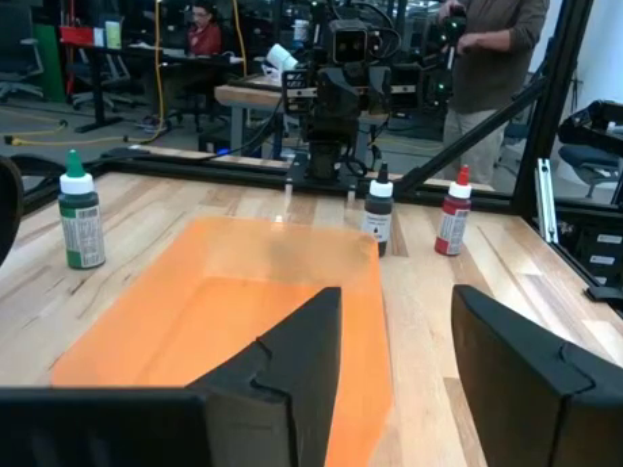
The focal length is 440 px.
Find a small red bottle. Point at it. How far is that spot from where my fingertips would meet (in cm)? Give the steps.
Where the fingertips would meet: pixel (401, 308), depth ≈ 11.0 cm
Small red bottle: pixel (458, 205), depth ≈ 58.7 cm
Ahead = object depth - fingertip depth = 58.7 - 11.0 = 47.7 cm
Right of the fingertips ≈ 12.1 cm
Down from the fingertips ≈ -5.4 cm
Distance = √(ahead² + right² + down²) = √(47.7² + 12.1² + (-5.4)²) = 49.5 cm
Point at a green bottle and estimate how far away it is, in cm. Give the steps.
Pixel: (79, 198)
Edge pixels: (71, 150), (87, 267)
Apparent size = √((87 - 71)² + (267 - 150)²) = 118 px
Real size ≈ 12.2 cm
Distance from the camera = focal length × real size / apparent size = 440 × 12.2 / 118 = 45.5 cm
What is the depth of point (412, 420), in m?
0.337
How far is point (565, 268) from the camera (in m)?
0.622
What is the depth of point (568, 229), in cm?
81.1
